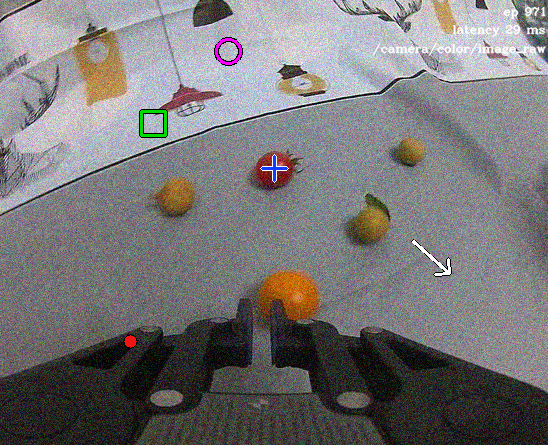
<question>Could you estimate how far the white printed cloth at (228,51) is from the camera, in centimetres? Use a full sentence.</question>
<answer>Seen from the camera, the white printed cloth at (228,51) lies at a depth of 38.7 cm.</answer>
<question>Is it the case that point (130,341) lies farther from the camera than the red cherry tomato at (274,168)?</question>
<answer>No.</answer>
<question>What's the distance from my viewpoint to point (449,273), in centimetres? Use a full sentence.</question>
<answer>The distance from the camera to point (449,273) is 22.2 cm.</answer>
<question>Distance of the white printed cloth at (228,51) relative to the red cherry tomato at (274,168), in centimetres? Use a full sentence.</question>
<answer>The distance of the red cherry tomato at (274,168) from the white printed cloth at (228,51) is about 23.7 cm.</answer>
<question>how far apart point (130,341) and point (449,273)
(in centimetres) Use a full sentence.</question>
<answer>The vector from point (130,341) to point (449,273) has a length of 22.8 cm.</answer>
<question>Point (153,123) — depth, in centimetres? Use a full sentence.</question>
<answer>In this image, the depth of point (153,123) is roughly 32.6 cm.</answer>
